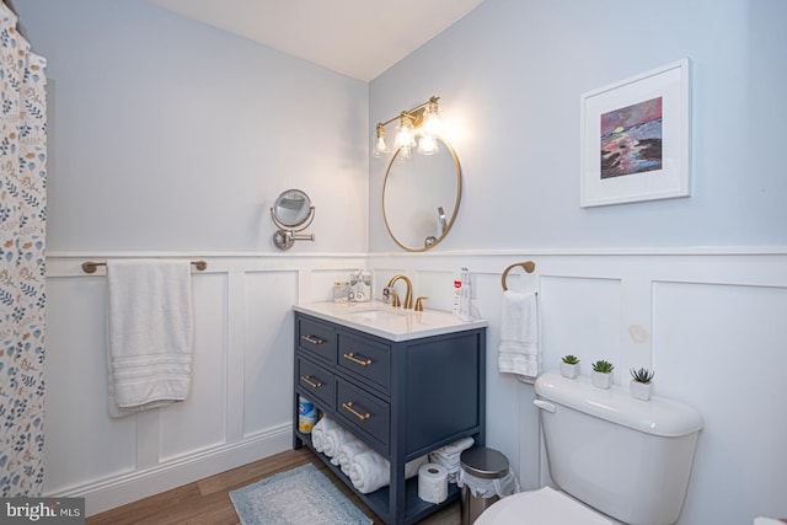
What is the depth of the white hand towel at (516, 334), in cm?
147.9
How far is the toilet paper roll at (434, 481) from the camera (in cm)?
150.2
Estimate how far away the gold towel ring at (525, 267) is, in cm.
151.5
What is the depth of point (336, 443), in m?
1.79
